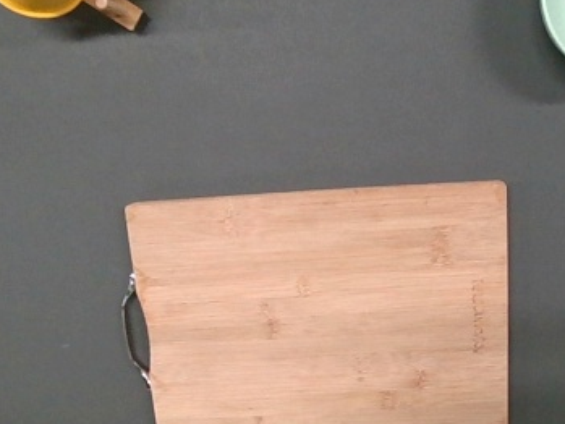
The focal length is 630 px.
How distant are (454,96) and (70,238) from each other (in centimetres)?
36.1

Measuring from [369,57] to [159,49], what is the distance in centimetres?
17.7

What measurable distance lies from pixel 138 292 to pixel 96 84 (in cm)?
18.2

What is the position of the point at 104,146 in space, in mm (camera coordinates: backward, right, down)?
(-573, -153, -55)

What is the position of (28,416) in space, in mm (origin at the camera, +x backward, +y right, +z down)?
(-614, -243, 198)

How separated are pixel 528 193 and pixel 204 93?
0.956 ft

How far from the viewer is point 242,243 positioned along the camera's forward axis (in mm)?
556

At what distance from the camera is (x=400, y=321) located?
0.55 meters

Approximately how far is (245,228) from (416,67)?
0.20 meters

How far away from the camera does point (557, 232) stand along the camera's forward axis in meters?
0.53

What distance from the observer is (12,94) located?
57.7cm

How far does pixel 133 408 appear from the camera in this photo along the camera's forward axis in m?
0.60

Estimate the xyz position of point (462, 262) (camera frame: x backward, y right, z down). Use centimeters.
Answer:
(-53.2, 15.7, 4.4)

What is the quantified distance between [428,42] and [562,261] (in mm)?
223

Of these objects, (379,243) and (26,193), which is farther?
(26,193)

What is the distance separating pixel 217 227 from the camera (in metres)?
0.56

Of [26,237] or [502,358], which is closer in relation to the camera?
[502,358]

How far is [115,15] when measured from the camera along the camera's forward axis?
1.752ft

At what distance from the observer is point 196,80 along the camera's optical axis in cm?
55.6

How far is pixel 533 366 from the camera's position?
54.7 cm

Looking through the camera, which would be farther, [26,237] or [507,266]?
[26,237]
